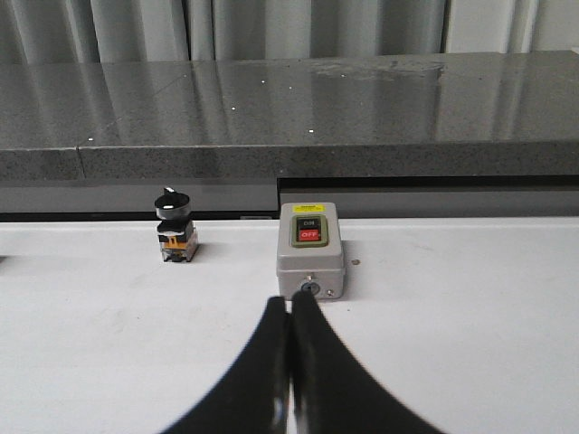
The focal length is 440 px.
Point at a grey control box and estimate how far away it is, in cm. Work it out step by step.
Position in the image: (310, 253)
Endpoints: (278, 250), (342, 250)
Size in the image = 342 - 278 = 64 px
Actual size ≈ 5.5 cm
Distance = focal length · actual size / size in the image = 440 · 5.5 / 64 = 37.8 cm
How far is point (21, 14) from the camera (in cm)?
104.3
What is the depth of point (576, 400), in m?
0.297
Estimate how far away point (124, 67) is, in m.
0.956
